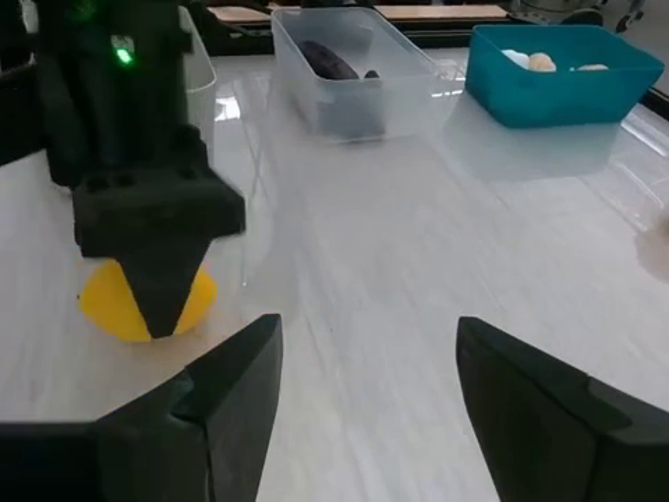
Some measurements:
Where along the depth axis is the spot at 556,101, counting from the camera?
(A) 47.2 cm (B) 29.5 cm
A
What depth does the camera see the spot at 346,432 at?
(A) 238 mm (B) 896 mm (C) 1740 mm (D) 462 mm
A
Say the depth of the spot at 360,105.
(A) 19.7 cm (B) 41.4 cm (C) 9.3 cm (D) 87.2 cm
B
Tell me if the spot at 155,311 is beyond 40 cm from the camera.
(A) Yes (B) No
B
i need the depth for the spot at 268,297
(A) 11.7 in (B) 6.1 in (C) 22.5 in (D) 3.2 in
A
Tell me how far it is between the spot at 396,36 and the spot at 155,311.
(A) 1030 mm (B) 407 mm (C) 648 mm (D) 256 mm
B
